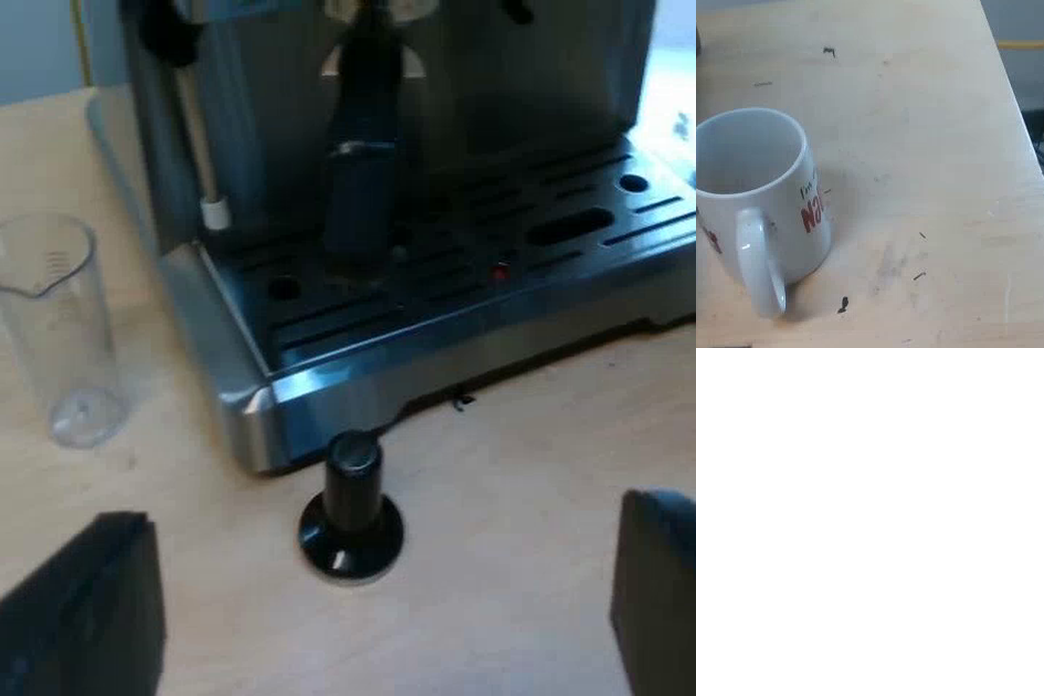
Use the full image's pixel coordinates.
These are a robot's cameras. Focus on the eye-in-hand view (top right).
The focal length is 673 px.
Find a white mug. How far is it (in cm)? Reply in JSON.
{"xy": [757, 200], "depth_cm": 40.3}
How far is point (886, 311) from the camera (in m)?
0.454
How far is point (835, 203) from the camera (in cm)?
52.2
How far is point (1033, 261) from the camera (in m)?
0.477
